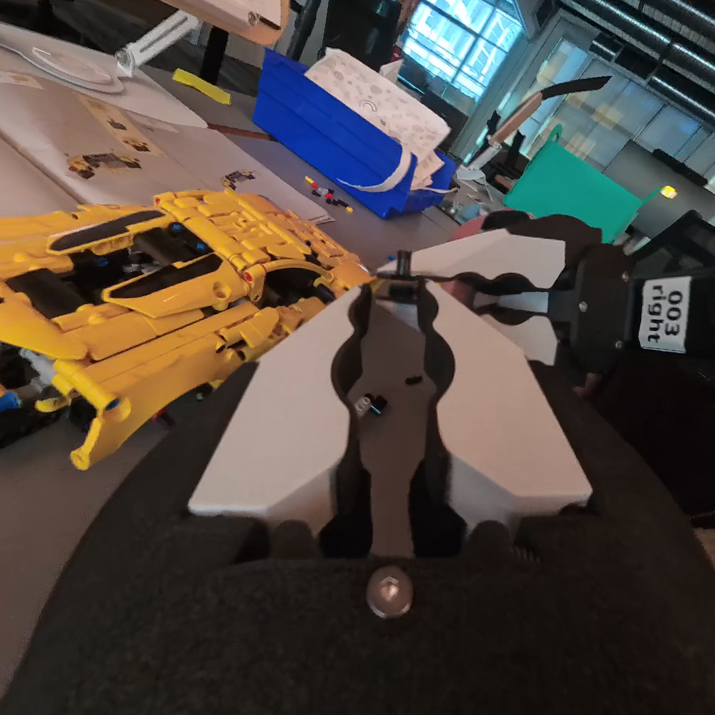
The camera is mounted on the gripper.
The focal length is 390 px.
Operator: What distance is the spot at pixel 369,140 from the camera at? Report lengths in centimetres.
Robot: It's roughly 50.6 centimetres from the lens.
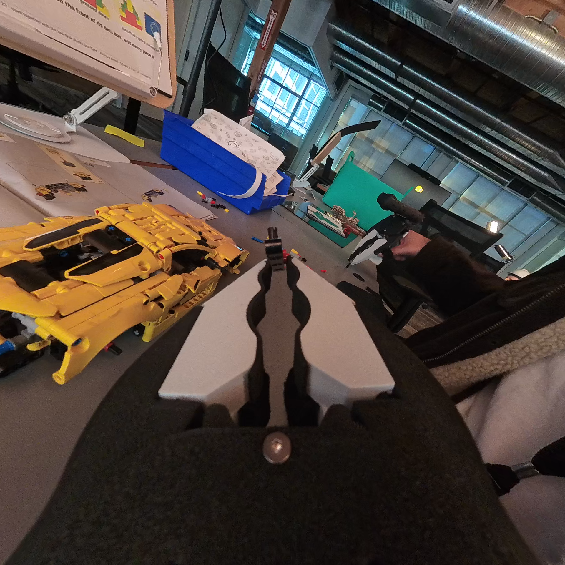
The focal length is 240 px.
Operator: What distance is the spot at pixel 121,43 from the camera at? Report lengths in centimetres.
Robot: It's roughly 34.3 centimetres from the lens.
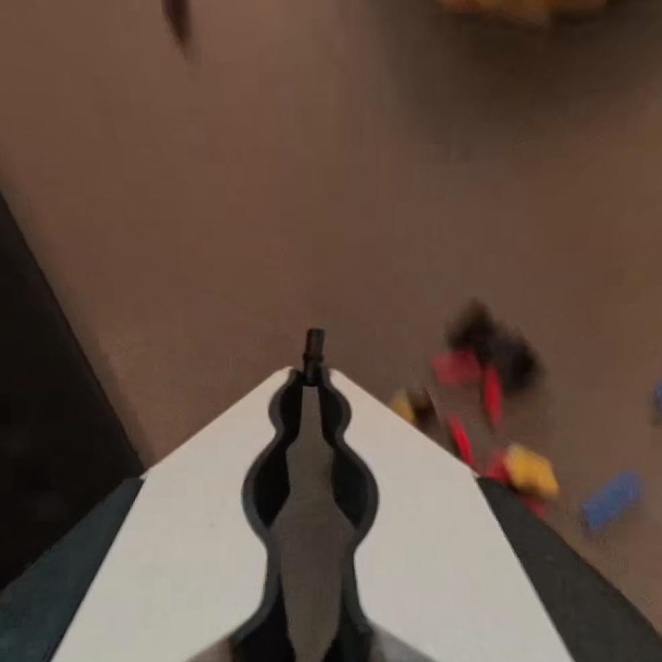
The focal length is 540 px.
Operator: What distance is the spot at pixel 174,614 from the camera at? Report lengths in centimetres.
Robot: It's roughly 6.5 centimetres from the lens.
